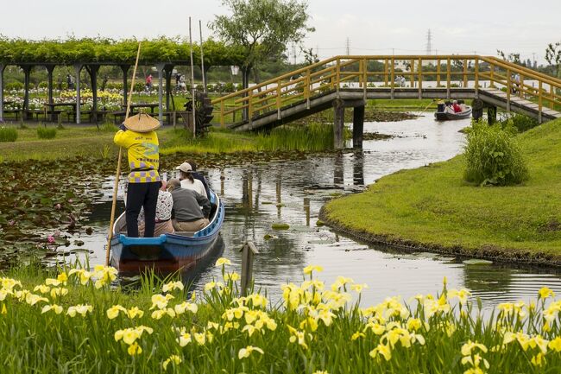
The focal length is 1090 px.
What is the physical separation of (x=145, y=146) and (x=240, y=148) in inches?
783

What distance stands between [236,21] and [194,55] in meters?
9.25

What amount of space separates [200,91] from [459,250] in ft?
76.1

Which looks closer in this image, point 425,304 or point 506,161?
point 425,304

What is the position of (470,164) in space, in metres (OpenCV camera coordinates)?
(3.89, -0.46, 22.25)

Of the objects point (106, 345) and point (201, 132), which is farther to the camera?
point (201, 132)

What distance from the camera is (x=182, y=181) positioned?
17.9 meters

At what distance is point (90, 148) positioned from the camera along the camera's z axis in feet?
107

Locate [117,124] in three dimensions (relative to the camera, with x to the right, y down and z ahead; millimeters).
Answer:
(-6354, -2427, 42500)

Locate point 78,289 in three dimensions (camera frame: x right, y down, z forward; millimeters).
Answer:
(-2124, 1078, 11422)

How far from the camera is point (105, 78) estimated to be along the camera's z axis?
7238 cm

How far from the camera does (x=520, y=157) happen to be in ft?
71.7

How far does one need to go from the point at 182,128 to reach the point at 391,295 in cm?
2443

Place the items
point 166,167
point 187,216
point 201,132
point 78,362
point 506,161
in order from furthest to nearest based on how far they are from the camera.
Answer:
point 201,132 > point 166,167 > point 506,161 > point 187,216 > point 78,362

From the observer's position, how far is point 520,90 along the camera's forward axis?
3644cm

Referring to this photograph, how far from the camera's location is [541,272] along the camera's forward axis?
15.2 meters

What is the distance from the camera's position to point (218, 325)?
7551 millimetres

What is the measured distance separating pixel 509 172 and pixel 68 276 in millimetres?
13193

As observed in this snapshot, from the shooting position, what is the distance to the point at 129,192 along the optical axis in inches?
603

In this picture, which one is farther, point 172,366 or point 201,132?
point 201,132

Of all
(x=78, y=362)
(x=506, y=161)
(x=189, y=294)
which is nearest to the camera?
(x=78, y=362)

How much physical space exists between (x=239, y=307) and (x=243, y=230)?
12.2 metres

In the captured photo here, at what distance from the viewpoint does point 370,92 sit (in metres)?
37.7
